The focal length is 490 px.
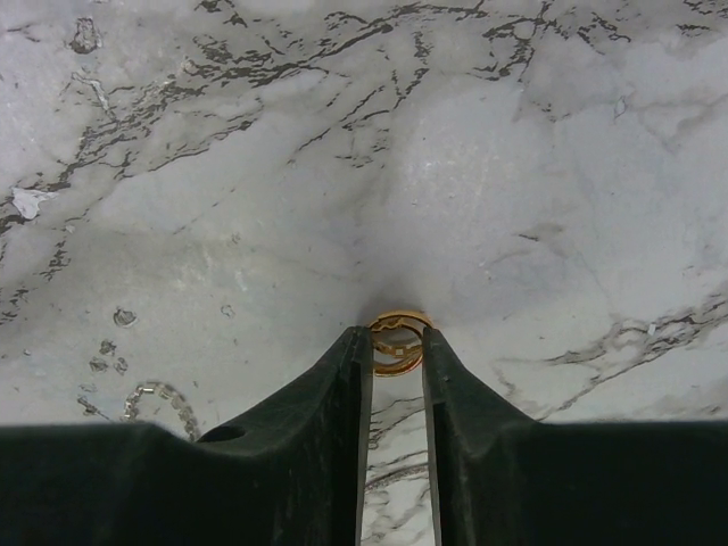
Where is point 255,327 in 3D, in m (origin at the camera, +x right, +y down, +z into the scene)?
(-0.032, 0.016, 0.151)

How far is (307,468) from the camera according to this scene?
0.07 m

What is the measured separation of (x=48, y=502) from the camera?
0.107 feet

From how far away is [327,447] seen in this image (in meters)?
0.08

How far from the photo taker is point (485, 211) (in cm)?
14.0

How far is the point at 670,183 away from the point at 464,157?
2.58 inches

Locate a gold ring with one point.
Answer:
[399,324]

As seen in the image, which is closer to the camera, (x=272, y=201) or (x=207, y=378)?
(x=272, y=201)

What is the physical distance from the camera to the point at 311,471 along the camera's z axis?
6.8 cm

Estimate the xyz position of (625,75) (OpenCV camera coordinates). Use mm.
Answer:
(70, -53, 125)

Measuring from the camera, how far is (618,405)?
0.587 ft

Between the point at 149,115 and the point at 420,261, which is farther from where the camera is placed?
the point at 420,261

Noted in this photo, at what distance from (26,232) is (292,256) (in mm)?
67

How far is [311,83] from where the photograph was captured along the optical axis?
0.12 meters

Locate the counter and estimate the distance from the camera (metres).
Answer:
(611, 171), 0.137 metres

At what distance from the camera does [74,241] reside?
0.14m

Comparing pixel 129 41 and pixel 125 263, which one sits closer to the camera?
pixel 129 41

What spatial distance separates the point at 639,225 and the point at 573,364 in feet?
0.17

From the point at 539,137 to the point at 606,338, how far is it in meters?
0.08
